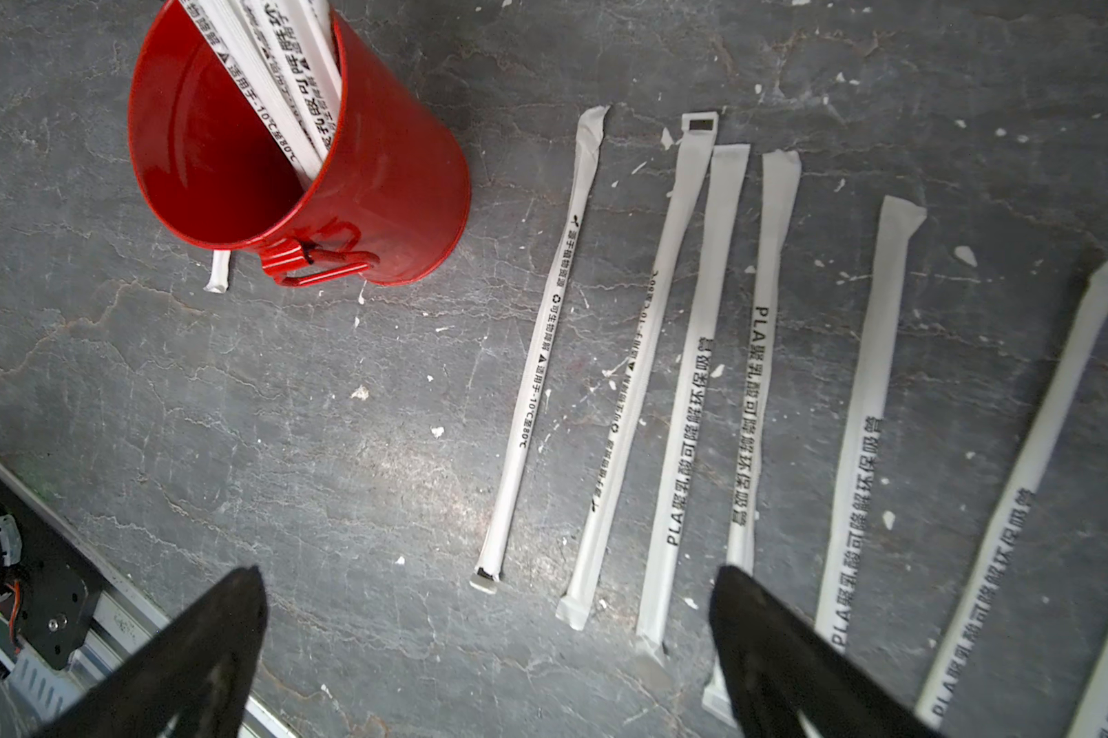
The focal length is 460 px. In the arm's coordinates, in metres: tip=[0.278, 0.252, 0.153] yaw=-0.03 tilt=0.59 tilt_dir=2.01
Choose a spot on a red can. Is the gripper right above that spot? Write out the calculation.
Red can: at (378, 219)
Going straight down, the gripper lands at: (580, 451)
Error right in the image: about -0.068 m
Error up in the image: about 0.093 m
Image right, in the arm's axes = (cos(yaw), sin(yaw)) = (cos(-0.03), sin(-0.03)) = (1.000, -0.030)
Image up, in the arm's axes = (-sin(yaw), cos(yaw)) = (0.030, 1.000)
Move = error right * image right + error up * image up = -0.068 * (1.000, -0.030) + 0.093 * (0.030, 1.000) = (-0.065, 0.095) m
Goal = tip + move = (0.278, 0.252) + (-0.065, 0.095) = (0.213, 0.347) m
Distance to move = sqrt((-0.065)^2 + 0.095^2) = 0.115 m
Lined up (within 0.02 m)? 0.115 >= 0.02, so no
